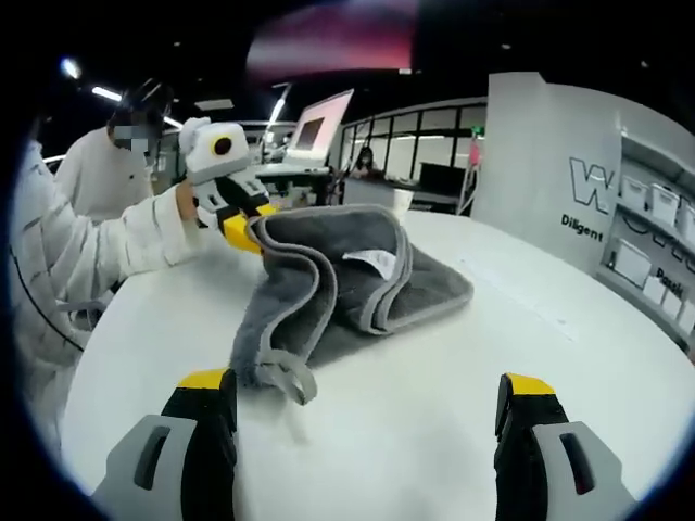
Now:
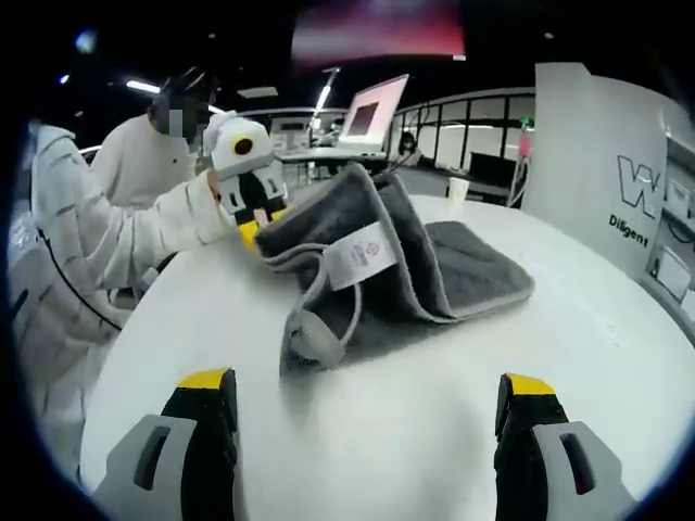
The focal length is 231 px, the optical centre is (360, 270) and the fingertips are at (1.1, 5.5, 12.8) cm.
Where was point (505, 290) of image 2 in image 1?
[442, 297]
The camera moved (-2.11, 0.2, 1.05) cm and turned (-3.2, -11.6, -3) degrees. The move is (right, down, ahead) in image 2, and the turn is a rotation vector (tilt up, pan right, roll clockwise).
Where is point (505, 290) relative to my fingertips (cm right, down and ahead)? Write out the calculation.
In image 1: (442, 297)
Lens distortion: too large to triangulate
Depth by eye ≈ 21.2 cm
Right of the camera ≈ 15.5 cm
Down from the camera ≈ 2.1 cm
Offset = (right, down, depth) - fingertips = (15.5, 2.1, 21.2) - (1.1, 5.5, 12.8) = (14.4, -3.4, 8.4) cm
Would the fingertips close on that exact spot? no
